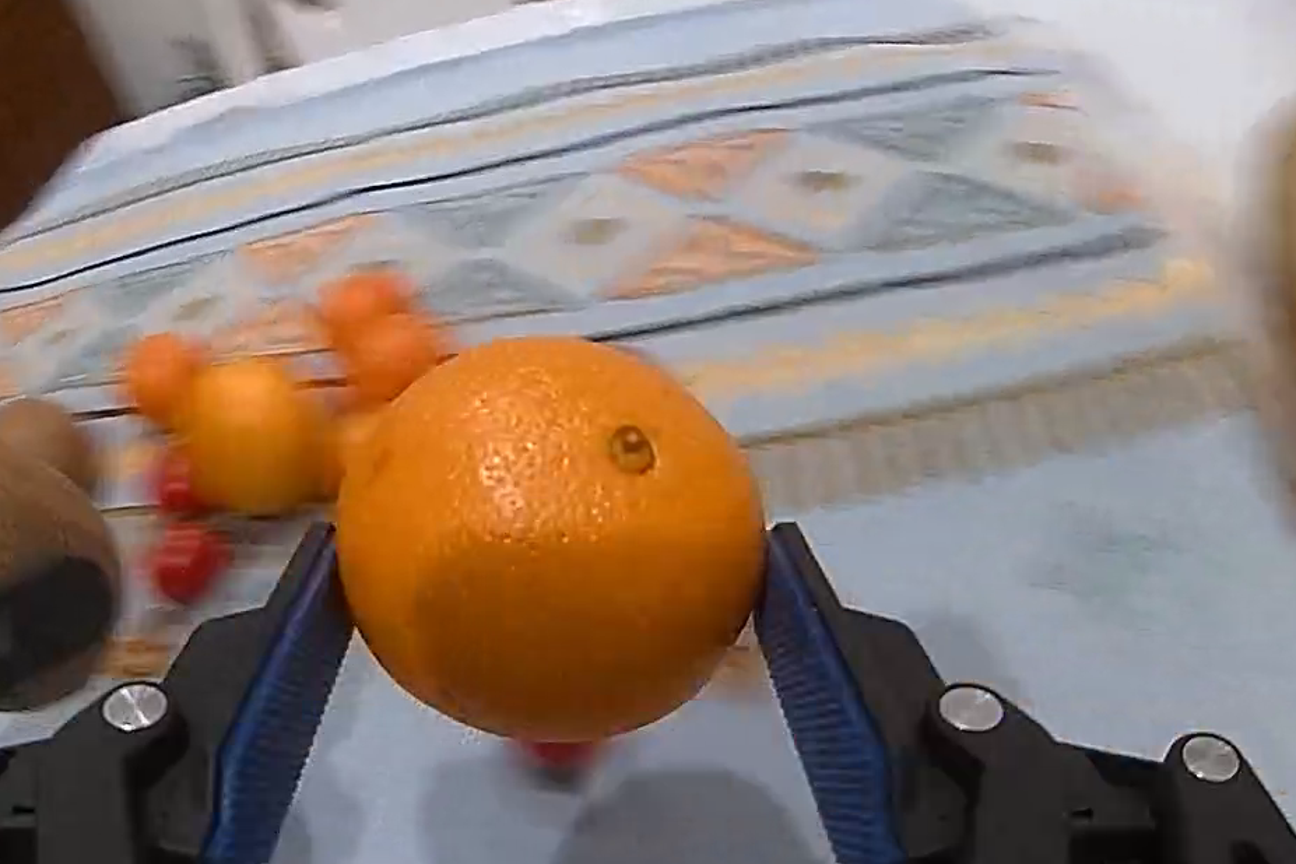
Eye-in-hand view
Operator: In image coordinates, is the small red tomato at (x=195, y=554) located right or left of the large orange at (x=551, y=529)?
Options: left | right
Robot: left
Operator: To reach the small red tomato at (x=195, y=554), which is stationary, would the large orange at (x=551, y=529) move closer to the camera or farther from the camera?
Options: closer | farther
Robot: farther
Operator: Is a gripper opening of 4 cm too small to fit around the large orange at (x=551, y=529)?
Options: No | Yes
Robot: Yes
